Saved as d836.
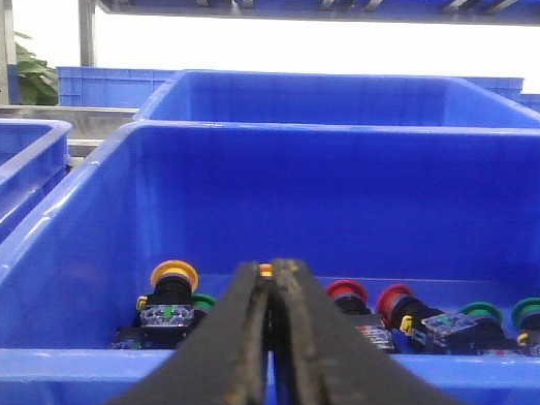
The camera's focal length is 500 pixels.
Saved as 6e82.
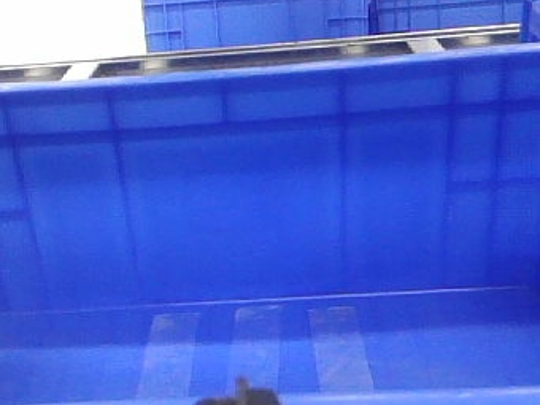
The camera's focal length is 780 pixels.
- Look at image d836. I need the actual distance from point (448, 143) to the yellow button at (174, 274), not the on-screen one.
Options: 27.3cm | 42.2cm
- 27.3cm
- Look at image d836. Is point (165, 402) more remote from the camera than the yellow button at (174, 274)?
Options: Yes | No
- No
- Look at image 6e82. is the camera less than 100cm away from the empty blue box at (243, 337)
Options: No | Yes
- Yes
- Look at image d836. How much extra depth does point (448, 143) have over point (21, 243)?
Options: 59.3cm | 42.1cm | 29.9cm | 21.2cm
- 21.2cm
